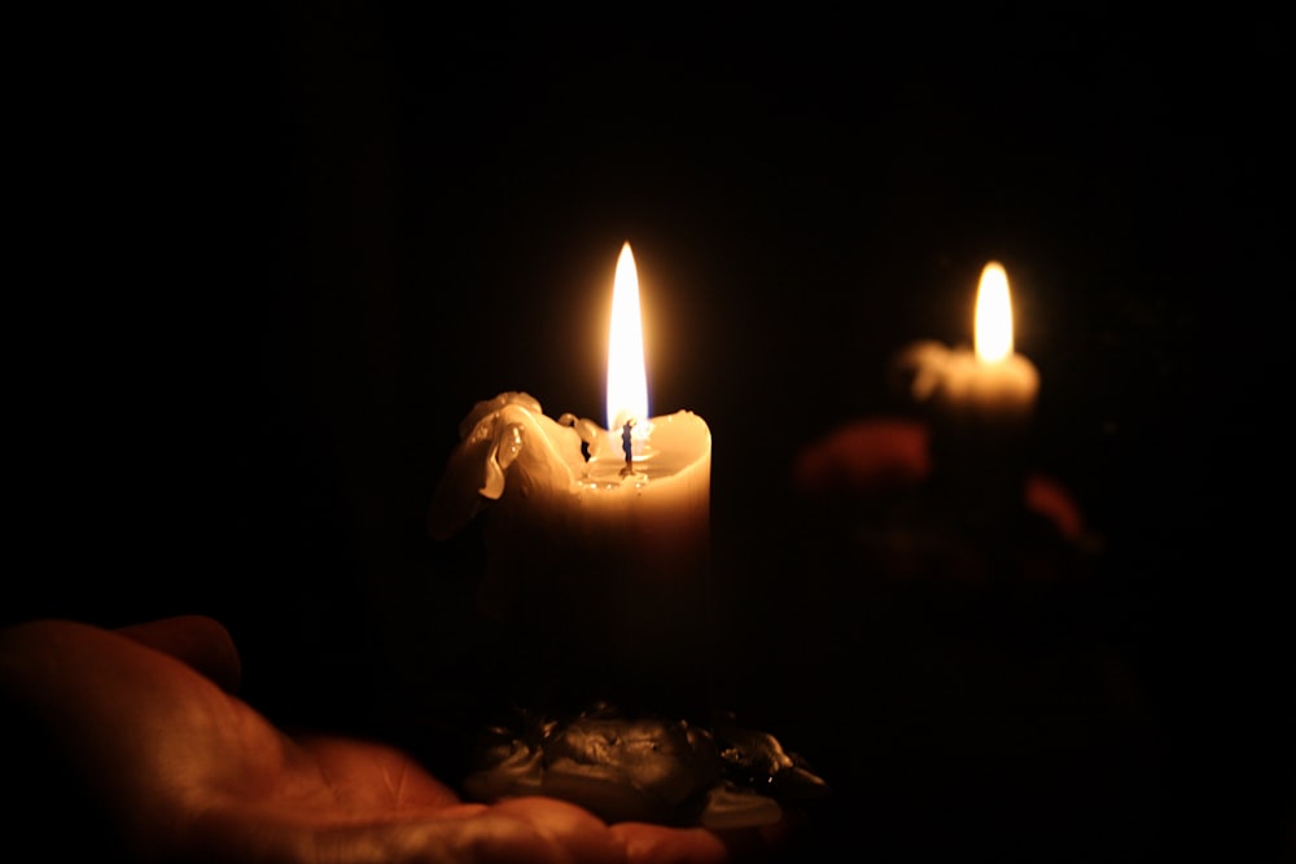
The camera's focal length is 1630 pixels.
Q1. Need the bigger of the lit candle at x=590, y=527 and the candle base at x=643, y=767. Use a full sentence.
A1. For the lit candle at x=590, y=527 versus the candle base at x=643, y=767, the larger object is the lit candle.

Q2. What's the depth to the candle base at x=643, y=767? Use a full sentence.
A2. From the lens, the candle base at x=643, y=767 is about 17.5 in away.

